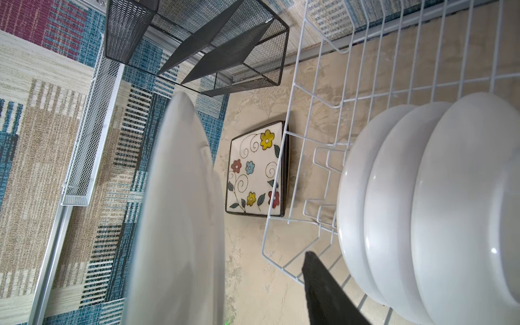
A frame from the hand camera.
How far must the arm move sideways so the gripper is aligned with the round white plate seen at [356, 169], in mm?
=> 88 millimetres to the right
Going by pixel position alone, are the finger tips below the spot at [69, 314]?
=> No
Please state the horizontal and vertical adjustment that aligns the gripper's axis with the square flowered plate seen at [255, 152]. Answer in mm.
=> 8 millimetres to the left and 117 millimetres down
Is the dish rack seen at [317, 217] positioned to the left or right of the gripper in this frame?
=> Right
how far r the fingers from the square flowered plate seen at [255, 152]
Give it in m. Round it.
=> About 0.41 metres
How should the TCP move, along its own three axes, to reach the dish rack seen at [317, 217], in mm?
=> 120 millimetres to the right, 175 millimetres down and 225 millimetres forward
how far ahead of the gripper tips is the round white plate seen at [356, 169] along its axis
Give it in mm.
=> About 81 millimetres
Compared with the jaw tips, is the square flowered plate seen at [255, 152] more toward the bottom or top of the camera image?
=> Top
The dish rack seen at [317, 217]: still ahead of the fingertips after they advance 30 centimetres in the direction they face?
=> No
